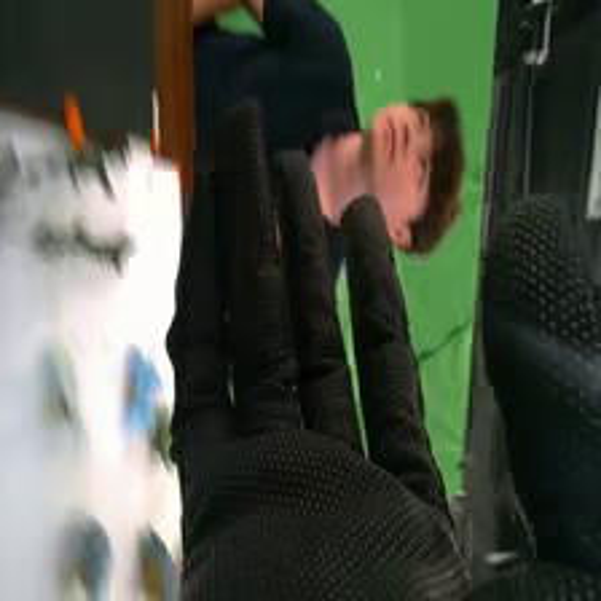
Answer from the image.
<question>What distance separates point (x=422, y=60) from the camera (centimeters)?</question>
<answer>Estimated at 131.6 cm.</answer>
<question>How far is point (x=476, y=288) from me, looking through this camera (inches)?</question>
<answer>Roughly 55.5 in.</answer>
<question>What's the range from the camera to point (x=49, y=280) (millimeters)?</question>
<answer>I'd estimate 198 mm.</answer>
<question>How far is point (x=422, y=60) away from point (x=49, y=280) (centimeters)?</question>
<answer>Roughly 143.4 cm in a straight line.</answer>
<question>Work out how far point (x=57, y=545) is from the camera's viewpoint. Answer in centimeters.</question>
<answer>Estimated at 20.7 cm.</answer>
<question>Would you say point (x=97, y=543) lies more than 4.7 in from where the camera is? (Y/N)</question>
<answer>Y</answer>
